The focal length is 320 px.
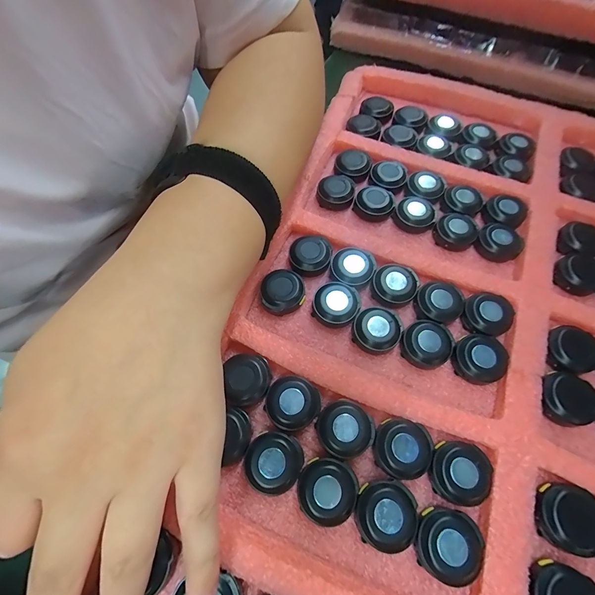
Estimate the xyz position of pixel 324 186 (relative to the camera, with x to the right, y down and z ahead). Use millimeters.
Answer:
(21, -86, 247)

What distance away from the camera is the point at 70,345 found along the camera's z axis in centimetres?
12.3

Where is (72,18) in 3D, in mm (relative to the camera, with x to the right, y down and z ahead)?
(-100, -123, 140)

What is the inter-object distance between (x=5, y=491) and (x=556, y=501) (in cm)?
23.6

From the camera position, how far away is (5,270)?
174 mm

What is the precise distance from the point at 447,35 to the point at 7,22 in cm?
38.8

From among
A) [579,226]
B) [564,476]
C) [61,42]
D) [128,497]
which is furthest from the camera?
[579,226]

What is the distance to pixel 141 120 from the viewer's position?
0.185 metres

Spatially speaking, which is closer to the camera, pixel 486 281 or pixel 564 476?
pixel 564 476

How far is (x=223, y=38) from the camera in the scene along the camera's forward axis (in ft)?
0.658

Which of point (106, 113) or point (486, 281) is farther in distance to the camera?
point (486, 281)

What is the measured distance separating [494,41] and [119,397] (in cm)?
44.8

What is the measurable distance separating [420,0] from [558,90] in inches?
6.66

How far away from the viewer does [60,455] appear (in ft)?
0.367

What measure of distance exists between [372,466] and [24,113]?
0.246 m

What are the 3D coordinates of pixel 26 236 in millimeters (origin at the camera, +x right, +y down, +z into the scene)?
(-148, -33, 174)

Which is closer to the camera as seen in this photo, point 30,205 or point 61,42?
point 61,42

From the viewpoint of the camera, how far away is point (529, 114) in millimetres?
286

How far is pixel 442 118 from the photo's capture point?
0.291 metres

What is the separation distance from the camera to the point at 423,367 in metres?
0.194

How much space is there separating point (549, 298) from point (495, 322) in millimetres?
43

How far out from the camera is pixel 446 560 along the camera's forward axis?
0.478 feet

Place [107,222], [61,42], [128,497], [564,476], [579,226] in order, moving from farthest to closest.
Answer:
[579,226] > [107,222] > [564,476] > [61,42] > [128,497]
